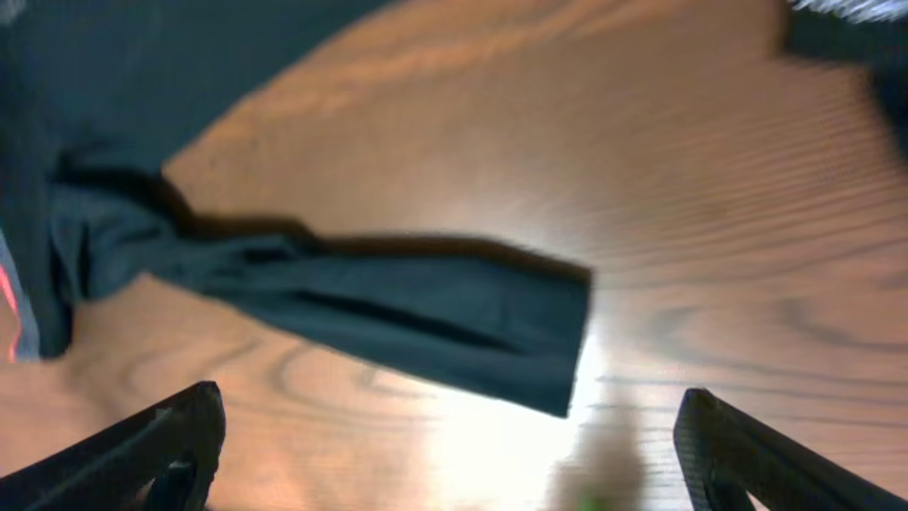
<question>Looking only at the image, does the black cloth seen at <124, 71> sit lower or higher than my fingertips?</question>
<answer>higher</answer>
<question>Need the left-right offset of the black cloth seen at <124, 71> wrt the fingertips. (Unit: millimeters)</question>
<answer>279mm left</answer>
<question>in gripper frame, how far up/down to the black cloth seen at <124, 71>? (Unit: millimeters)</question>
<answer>51mm up</answer>
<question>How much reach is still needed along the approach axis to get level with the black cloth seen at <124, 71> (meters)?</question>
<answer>0.343m</answer>
